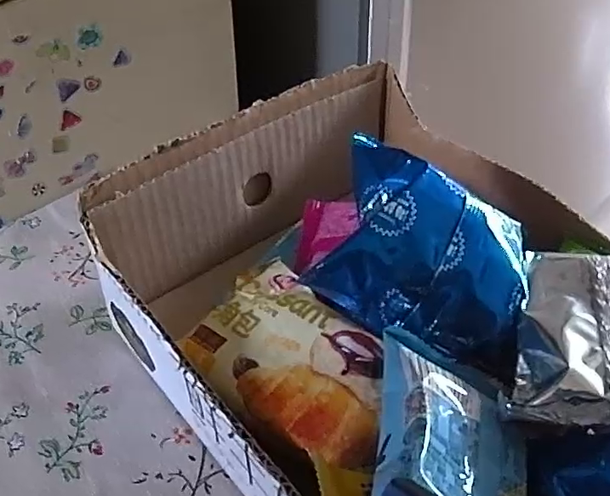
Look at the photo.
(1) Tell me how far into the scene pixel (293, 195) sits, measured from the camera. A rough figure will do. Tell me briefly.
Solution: About 34 centimeters from the camera.
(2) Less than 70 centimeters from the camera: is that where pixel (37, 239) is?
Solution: yes
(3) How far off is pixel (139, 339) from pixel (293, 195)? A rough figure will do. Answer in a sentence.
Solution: I get 12 centimeters.
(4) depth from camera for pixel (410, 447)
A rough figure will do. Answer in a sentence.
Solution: The camera is 17 centimeters from pixel (410, 447).
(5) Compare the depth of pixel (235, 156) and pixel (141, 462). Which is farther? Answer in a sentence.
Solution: Pixel (235, 156) is further away.
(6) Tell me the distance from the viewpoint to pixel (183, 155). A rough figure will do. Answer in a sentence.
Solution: Its depth is about 28 centimeters.
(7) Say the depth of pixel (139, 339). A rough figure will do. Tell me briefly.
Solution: Roughly 27 centimeters.
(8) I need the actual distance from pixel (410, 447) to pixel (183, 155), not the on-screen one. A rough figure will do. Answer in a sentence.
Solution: That's roughly 17 centimeters.
